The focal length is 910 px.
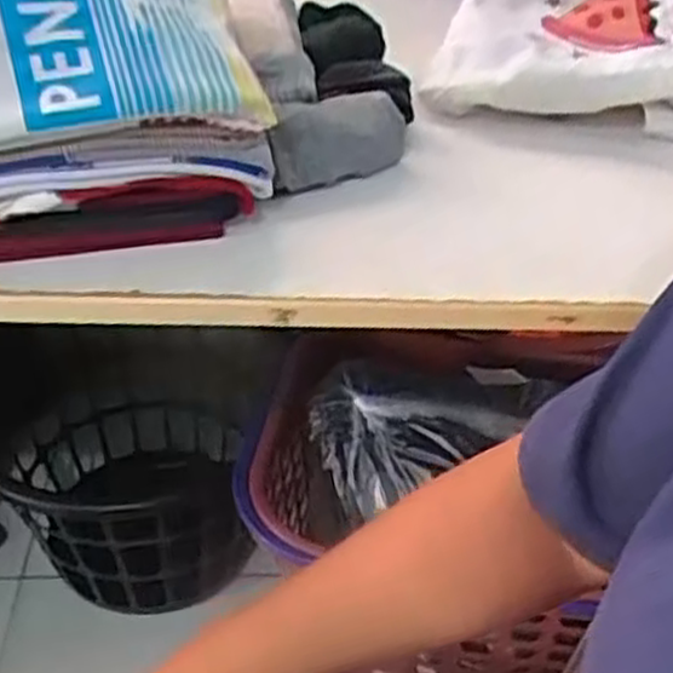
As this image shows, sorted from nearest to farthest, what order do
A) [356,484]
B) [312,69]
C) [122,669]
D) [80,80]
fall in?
1. [80,80]
2. [312,69]
3. [356,484]
4. [122,669]

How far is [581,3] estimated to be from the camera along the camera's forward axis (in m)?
0.746

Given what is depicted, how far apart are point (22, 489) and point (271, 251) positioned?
469mm

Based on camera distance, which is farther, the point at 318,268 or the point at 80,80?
the point at 318,268

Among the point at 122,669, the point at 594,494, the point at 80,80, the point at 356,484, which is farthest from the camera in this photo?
the point at 122,669

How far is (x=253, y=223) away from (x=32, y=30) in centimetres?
15.6

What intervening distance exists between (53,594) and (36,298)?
744 millimetres

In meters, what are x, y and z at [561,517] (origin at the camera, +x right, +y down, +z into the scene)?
(0.102, 0.082, 0.405)

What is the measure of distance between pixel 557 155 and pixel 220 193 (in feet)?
0.849

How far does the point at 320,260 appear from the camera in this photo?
57.5 cm

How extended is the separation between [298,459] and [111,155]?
51.3cm

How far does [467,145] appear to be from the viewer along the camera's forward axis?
2.164ft

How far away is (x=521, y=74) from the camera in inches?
26.88

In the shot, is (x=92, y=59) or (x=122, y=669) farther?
(x=122, y=669)

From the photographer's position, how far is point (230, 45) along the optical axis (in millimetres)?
555

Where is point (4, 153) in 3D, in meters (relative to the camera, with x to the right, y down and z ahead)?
(-0.173, -0.094, 0.498)

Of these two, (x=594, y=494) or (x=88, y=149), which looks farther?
(x=88, y=149)

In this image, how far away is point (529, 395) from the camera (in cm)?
85.2

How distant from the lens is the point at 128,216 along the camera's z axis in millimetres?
539

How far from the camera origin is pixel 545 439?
0.414 meters

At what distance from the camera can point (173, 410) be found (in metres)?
1.271

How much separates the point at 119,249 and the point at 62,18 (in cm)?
12.4

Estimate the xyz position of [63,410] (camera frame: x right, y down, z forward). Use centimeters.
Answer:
(-34.3, 9.5, 116.2)
